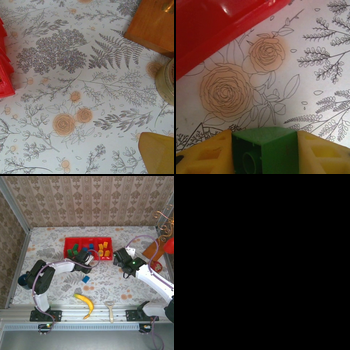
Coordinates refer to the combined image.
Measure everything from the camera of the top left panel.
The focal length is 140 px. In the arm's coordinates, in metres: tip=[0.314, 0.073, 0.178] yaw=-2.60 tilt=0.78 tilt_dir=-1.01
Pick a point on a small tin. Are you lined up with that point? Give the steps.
Small tin: pixel (171, 81)
Where the gripper would land if lowered straight down: (69, 138)
Offset right in the picture: about 0.177 m
Offset up in the picture: about 0.088 m
Picture right, in the arm's axes = (cos(yaw), sin(yaw)) = (cos(-2.60), sin(-2.60)) = (-0.857, -0.516)
Picture up, in the arm's axes = (-sin(yaw), cos(yaw)) = (0.516, -0.857)
Move = offset right * picture right + offset up * picture up = 0.177 * (-0.857, -0.516) + 0.088 * (0.516, -0.857) = (-0.106, -0.167) m
Goal = tip + move = (0.314, 0.073) + (-0.106, -0.167) = (0.208, -0.094) m
Distance to move = sqrt((-0.106)^2 + (-0.167)^2) = 0.198 m
Lined up (within 0.02 m)? 0.198 >= 0.02, so no
